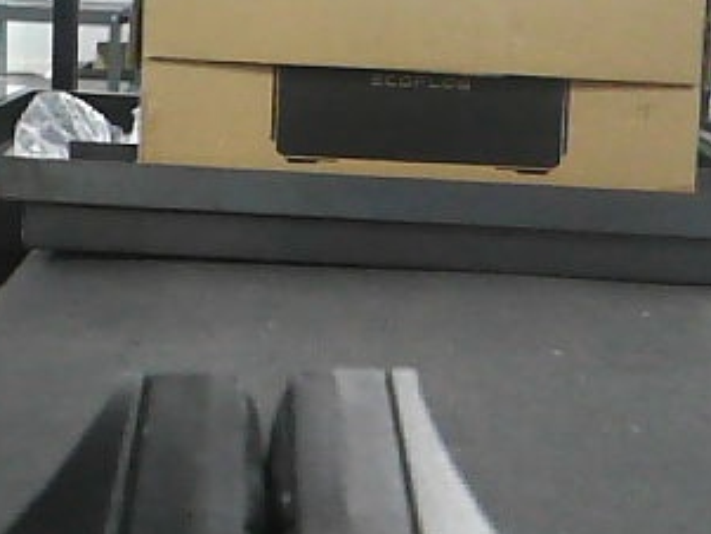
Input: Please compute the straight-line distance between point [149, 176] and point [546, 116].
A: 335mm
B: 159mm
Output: A
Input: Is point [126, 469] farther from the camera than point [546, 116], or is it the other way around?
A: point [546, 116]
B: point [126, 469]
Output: A
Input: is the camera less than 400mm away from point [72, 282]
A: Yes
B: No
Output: B
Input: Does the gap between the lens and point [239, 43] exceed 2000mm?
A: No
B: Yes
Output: A
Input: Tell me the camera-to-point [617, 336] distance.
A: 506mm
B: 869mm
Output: B
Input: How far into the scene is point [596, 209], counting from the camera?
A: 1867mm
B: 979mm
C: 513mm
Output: B
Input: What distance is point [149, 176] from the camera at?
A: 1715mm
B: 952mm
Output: B
